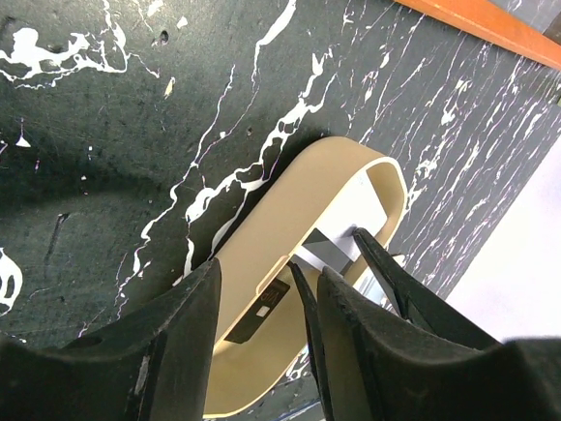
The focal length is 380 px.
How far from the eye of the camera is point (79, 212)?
15.1 cm

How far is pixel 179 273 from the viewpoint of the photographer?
0.684 feet

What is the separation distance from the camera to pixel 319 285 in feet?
0.43

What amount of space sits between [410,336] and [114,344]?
5.5 centimetres

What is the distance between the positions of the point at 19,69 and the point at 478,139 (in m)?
0.44

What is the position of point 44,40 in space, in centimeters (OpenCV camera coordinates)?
(-7.3, -5.2, 11.5)

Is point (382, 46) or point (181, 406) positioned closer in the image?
point (181, 406)

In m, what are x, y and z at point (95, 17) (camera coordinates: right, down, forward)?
(-0.060, -0.062, 0.121)

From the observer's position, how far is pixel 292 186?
0.679ft

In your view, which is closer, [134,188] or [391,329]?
[391,329]

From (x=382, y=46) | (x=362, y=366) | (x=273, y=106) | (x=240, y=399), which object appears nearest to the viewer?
(x=362, y=366)

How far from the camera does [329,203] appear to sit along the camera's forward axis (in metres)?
0.19

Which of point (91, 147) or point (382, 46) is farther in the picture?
point (382, 46)

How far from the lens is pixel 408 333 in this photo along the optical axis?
3.02 inches

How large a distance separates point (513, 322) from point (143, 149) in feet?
2.77

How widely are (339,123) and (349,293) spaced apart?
15.5cm

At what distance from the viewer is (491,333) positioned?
0.79m

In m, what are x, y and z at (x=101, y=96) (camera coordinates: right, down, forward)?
(-0.064, -0.041, 0.135)

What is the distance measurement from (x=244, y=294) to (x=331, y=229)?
66mm

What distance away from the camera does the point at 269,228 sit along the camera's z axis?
20.2cm

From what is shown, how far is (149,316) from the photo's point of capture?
85 mm

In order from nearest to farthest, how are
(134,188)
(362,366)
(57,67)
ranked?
(362,366)
(57,67)
(134,188)

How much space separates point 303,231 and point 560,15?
16.24 inches
